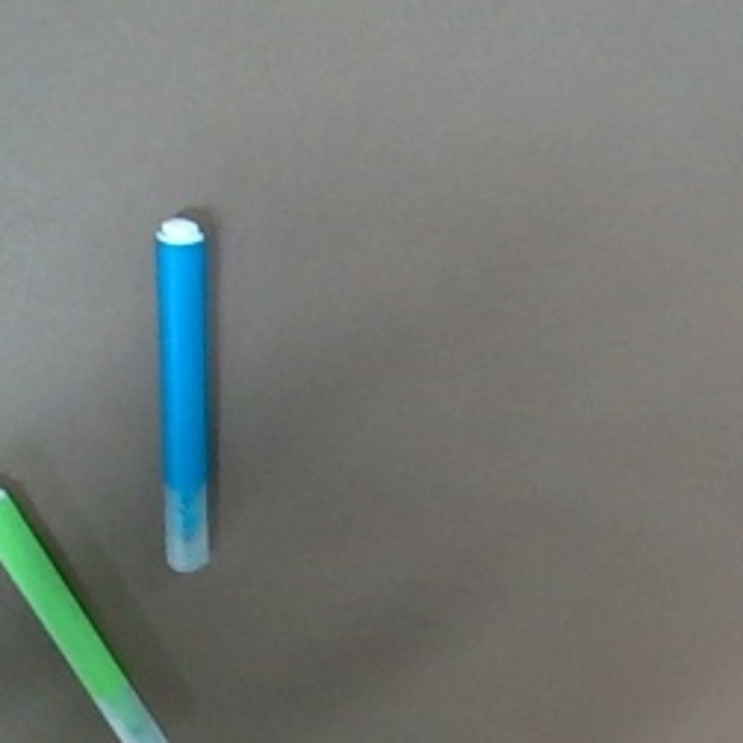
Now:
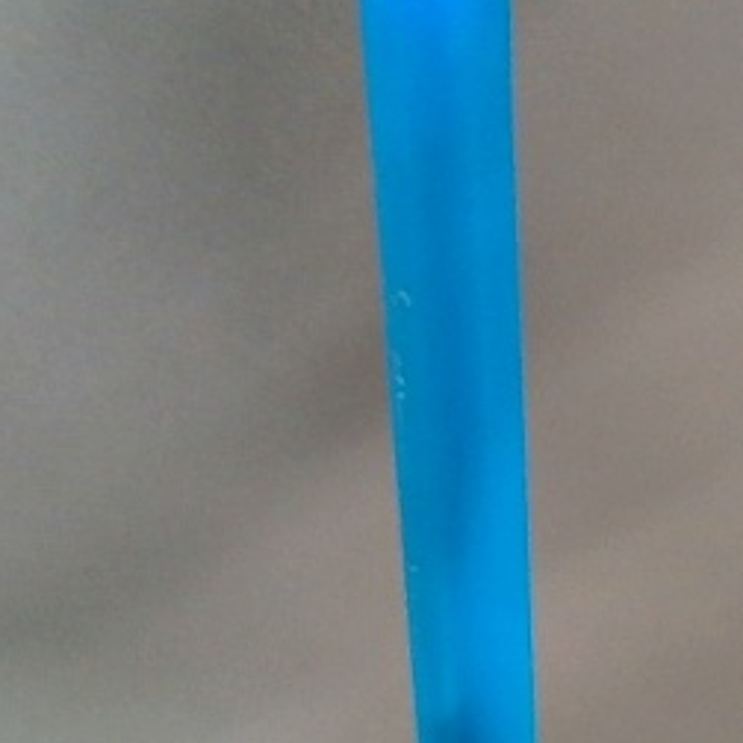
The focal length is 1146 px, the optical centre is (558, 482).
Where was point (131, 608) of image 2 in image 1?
[414, 584]
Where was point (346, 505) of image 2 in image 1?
[640, 452]
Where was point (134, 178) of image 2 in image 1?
[528, 96]
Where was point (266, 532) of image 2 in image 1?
[562, 485]
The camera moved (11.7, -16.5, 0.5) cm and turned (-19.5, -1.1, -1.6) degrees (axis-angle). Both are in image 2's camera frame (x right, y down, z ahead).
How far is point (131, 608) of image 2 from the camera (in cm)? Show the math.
Match in image 1: (414, 584)
Lens distortion: small
With the camera's turn undone = (414, 584) rotated by (19.5, 1.1, 1.6) degrees = (435, 184)
Parallax in y = 184 - 608 = -424 px
Pixels from centre = 184 - 482 = -298 px
Depth = (focal length * move down - pixels from centre * move ahead) / parallax = (1146 * (-16.5) - (-298) * 0.5) / (-424) = (-18909 - (-149)) / (-424) = -18760 / (-424) = 44.2 cm
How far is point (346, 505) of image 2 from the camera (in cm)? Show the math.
Match in image 1: (640, 452)
Lens distortion: small
With the camera's turn undone = (640, 452) rotated by (19.5, 1.1, 1.6) degrees = (676, 45)
Parallax in y = 45 - 505 = -460 px
Pixels from centre = 45 - 482 = -437 px
Depth = (focal length * move down - pixels from centre * move ahead) / parallax = (1146 * (-16.5) - (-437) * 0.5) / (-460) = (-18909 - (-218.5)) / (-460) = -18690.5 / (-460) = 40.6 cm
